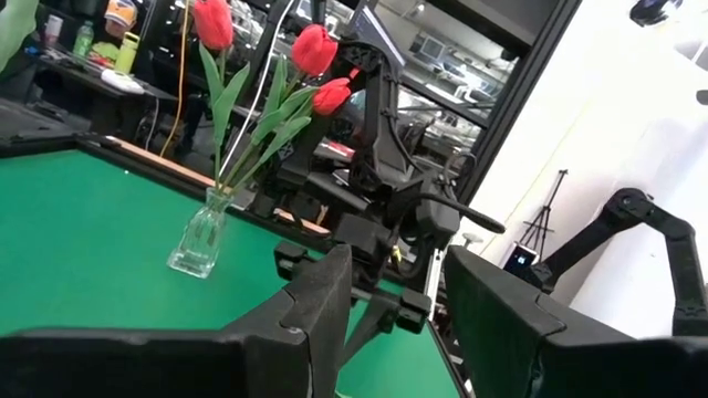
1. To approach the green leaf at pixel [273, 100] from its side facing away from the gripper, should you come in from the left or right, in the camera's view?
left
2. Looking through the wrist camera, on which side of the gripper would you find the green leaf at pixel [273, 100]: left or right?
left
